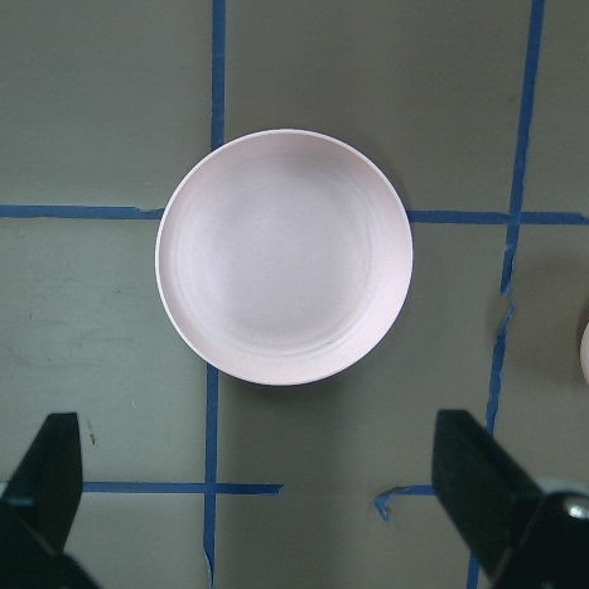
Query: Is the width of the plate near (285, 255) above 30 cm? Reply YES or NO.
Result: NO
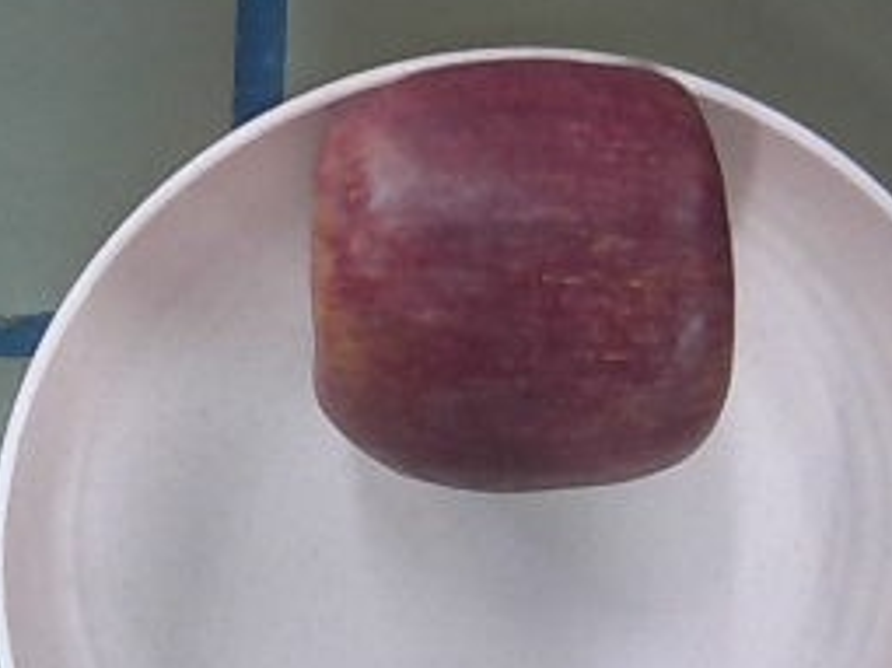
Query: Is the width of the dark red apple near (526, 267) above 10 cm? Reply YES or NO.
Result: NO
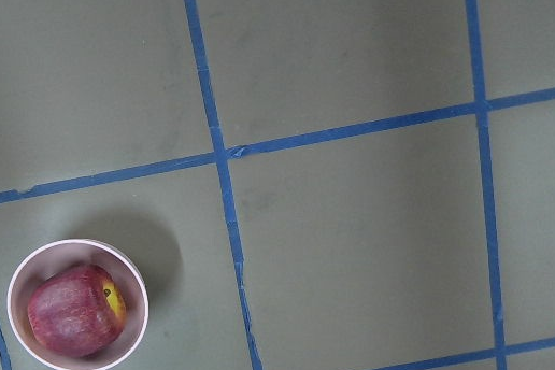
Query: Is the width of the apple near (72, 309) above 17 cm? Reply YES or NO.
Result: NO
